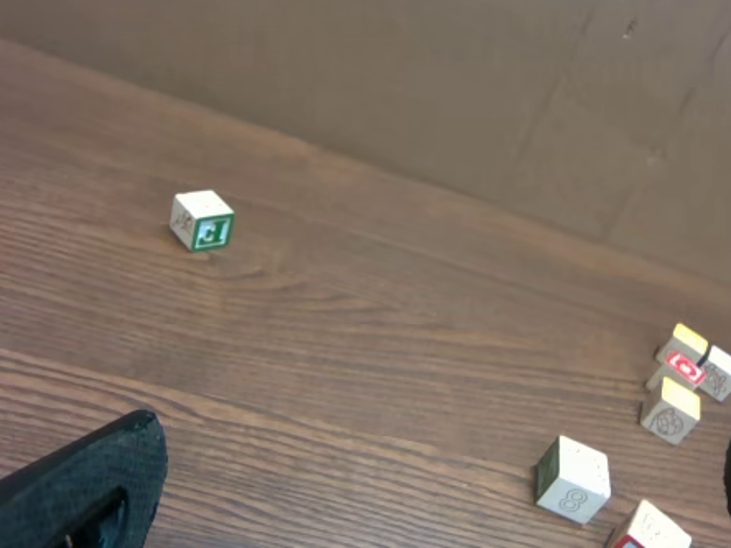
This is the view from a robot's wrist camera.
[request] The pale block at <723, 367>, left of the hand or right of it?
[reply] Easy: right.
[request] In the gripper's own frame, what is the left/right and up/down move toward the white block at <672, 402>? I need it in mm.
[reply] It's 168 millimeters to the right and 192 millimeters down in the gripper's frame.
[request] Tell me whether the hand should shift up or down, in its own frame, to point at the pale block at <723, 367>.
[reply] For pointing at the pale block at <723, 367>, the required vertical shift in gripper coordinates is down.
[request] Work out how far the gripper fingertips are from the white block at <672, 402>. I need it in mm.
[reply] I'd put it at 341 millimeters.
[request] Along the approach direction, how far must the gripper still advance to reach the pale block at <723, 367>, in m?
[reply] Roughly 0.294 meters.
